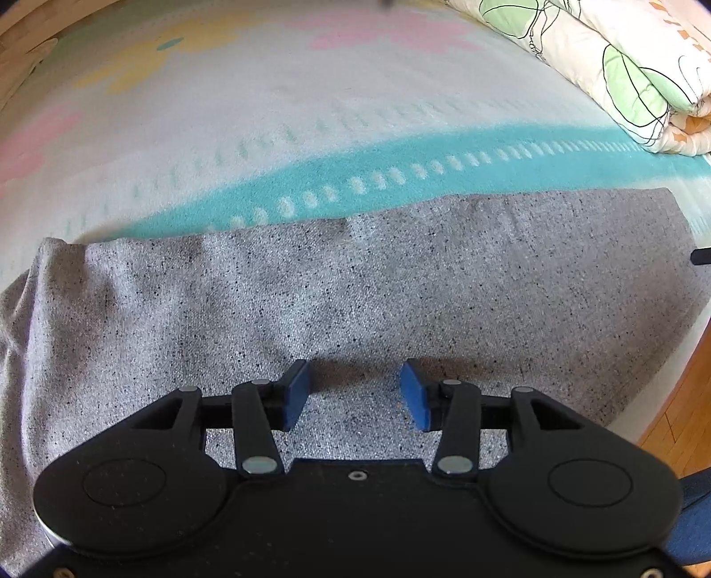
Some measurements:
Can you tell me which is farther away, the point at x=441, y=83 or the point at x=385, y=170?
a) the point at x=385, y=170
b) the point at x=441, y=83
b)
The point at x=79, y=230 is how far from the camera?
a) 19 cm
b) 29 cm
a)
What distance is there between the point at x=172, y=160 and the point at x=385, y=170?
a) 18 cm
b) 9 cm
c) 35 cm
a)
Roughly how far is the point at x=115, y=388 from the point at x=158, y=395 in the actual scene?
a) 3 cm
b) 1 cm
a)
